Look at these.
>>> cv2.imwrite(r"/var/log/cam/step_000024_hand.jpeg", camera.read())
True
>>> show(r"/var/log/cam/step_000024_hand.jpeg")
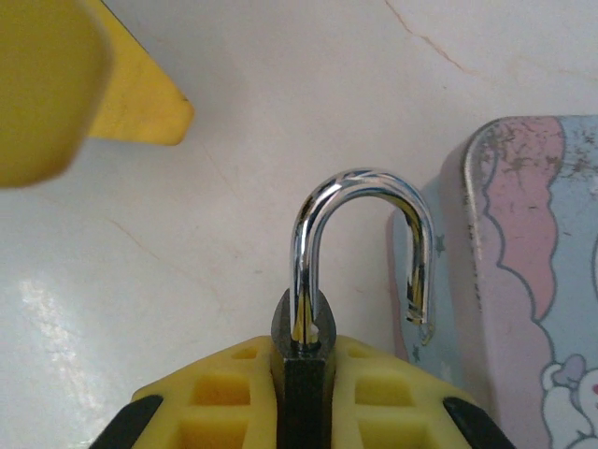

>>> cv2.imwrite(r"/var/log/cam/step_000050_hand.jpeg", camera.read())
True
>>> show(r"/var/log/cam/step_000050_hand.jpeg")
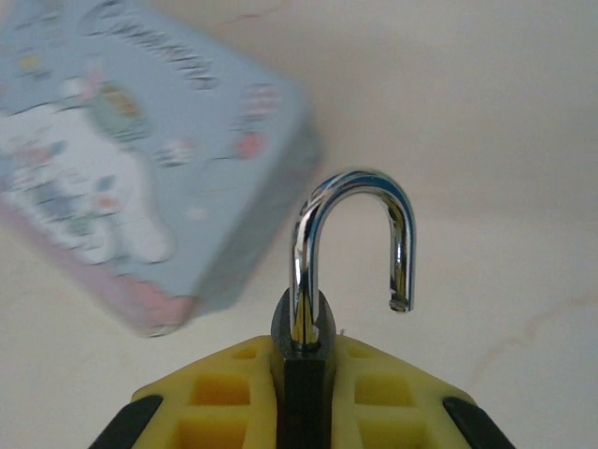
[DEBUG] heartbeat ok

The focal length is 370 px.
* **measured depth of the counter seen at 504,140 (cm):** 21
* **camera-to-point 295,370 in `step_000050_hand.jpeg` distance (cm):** 7
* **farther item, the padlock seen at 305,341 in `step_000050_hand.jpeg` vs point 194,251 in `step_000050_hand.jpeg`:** point 194,251 in `step_000050_hand.jpeg`
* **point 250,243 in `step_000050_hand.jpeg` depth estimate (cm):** 19
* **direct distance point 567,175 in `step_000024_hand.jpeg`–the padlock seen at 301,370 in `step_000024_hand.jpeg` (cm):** 7
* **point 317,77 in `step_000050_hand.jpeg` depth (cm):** 23
